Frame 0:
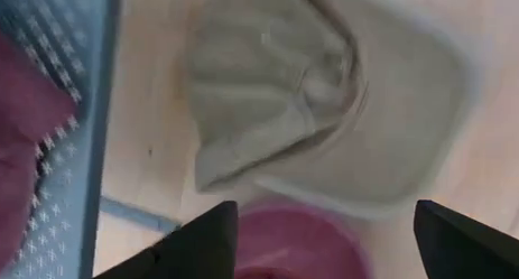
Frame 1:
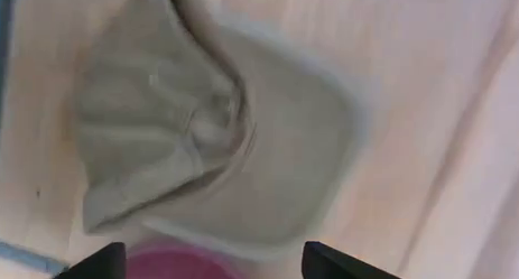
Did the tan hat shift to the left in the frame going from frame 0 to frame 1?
Yes.

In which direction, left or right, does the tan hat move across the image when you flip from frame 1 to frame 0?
Right.

